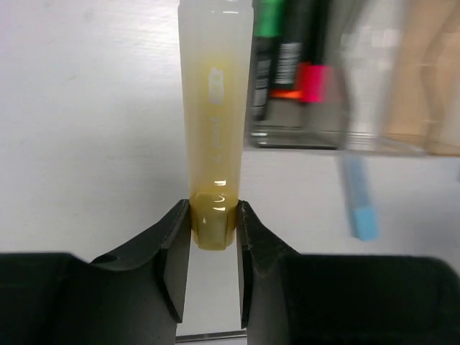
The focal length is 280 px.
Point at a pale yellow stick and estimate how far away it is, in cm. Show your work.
Position in the image: (214, 108)
Endpoints: (185, 125), (244, 125)
Apparent span = 244 - 185 = 59 px
Physical span ≈ 2.4 cm
Distance = focal length × physical span / apparent span = 280 × 2.4 / 59 = 11.4 cm
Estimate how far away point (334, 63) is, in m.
0.280
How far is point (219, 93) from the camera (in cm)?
10.3
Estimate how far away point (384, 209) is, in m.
0.339
